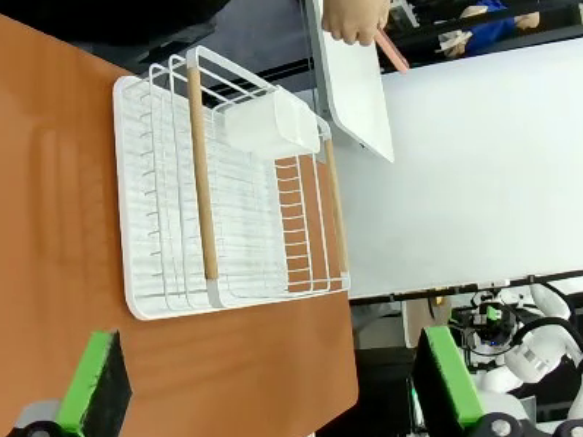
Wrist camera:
Q1. Could you figure out which of the point at column 63, row 386 and the point at column 294, row 100 is farther away?
A1. the point at column 294, row 100

Q2. camera to the point at column 309, row 244 longer than camera to the point at column 566, row 199? Yes or no?
A2. no

Q3. Depth to the point at column 425, row 203, please.
A3. roughly 2.10 metres

Q4. Along the viewing direction, how far away is the point at column 421, row 256?
A4. roughly 2.09 metres

Q5. What's the z-distance of the point at column 444, row 139 from the camera?
A5. roughly 2.07 metres

